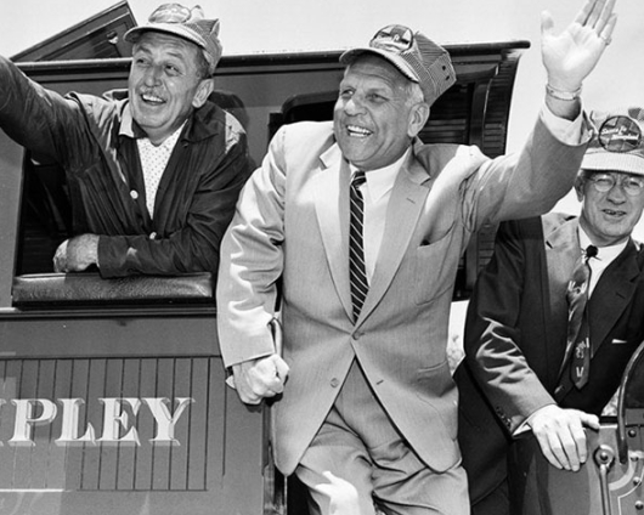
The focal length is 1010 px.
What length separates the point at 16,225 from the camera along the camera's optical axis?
8.12 feet

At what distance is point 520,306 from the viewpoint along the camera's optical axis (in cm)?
265

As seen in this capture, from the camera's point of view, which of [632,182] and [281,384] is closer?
[281,384]

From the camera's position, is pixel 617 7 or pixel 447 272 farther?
pixel 617 7

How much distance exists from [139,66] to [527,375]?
1.26 meters

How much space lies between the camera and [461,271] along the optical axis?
9.87 feet

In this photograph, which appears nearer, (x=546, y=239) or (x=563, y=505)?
(x=563, y=505)

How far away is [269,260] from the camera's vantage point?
241 cm

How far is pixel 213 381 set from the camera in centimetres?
234

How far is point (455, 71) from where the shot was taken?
2.65m

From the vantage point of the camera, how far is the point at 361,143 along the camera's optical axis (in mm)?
2484

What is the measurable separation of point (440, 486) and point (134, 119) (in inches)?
47.1

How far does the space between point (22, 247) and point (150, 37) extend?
0.63m

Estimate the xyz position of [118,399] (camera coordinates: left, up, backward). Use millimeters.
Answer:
(476, -331, -2343)

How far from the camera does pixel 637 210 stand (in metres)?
2.75

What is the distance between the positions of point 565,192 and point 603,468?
63 centimetres

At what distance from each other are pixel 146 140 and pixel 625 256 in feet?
4.24

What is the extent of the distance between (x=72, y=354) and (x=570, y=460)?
46.2 inches

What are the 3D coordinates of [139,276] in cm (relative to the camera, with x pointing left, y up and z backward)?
(44, -5, -241)

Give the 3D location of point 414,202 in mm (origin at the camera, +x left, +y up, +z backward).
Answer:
(-224, 134, -2466)

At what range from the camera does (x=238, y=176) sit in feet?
8.50
